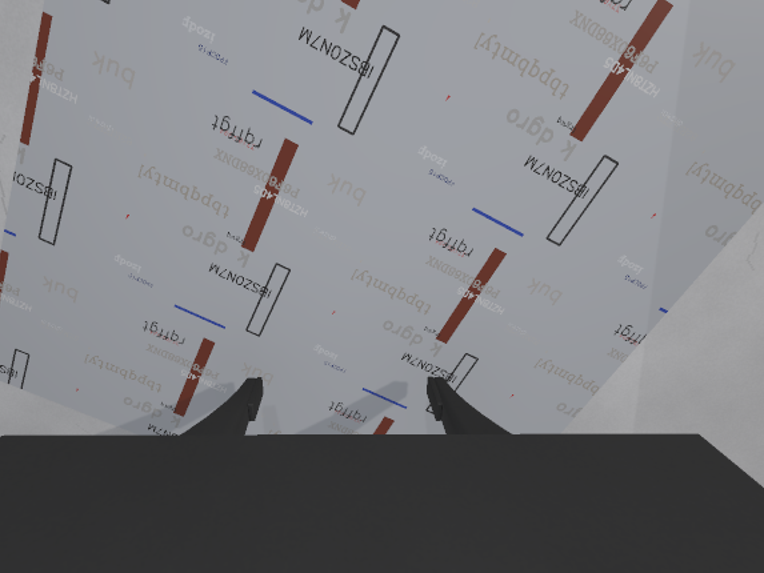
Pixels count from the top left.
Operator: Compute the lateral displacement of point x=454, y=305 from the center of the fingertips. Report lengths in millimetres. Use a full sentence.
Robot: The TCP must translate sideways to align with point x=454, y=305, by 37 millimeters to the right.
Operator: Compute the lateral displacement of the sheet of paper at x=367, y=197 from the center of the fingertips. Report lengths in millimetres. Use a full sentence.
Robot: The TCP must translate sideways to align with the sheet of paper, by 7 millimeters to the right.
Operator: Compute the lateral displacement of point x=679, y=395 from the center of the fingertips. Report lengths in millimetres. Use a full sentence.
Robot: The TCP must translate sideways to align with point x=679, y=395, by 123 millimeters to the right.
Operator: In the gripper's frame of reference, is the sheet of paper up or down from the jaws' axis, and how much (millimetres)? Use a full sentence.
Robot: Aligning the fingers with the sheet of paper, as seen in the wrist camera, takes a vertical move of 63 millimeters up.
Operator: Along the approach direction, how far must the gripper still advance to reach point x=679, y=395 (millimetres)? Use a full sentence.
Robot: Only counting the approach direction, point x=679, y=395 is forward of the fingertip plane by 6 millimeters.
